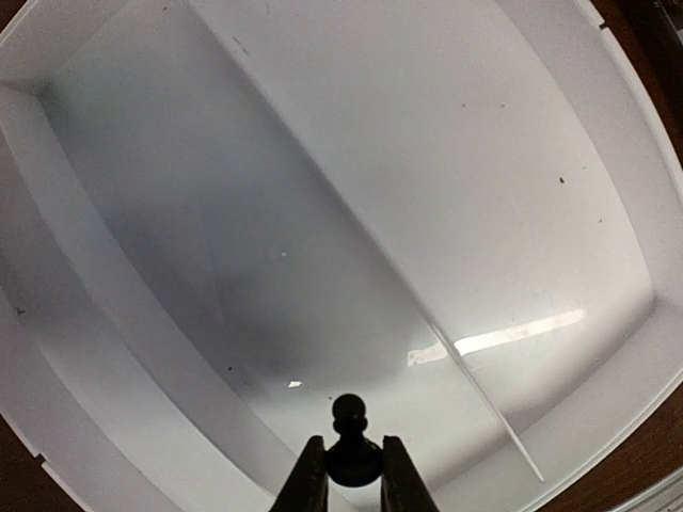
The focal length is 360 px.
> Quick one: depth of the point at (x=621, y=75)? Roughly is fine. Don't use digits.
Eight centimetres.
> I need to know if the point at (x=504, y=465) is closer than 8 centimetres to the camera. (Y/N)
N.
> I want to know how far the point at (x=589, y=322) is from the camera. Roughly is fine. Don't use digits.
Thirteen centimetres.
> Work out how far the point at (x=639, y=100) is from the point at (x=589, y=322). Roughly is fine. Don't use digits.
Nine centimetres.
> Find the distance between the point at (x=89, y=337) and the camera. Roughly is fine. Don't use digits.
Thirteen centimetres.
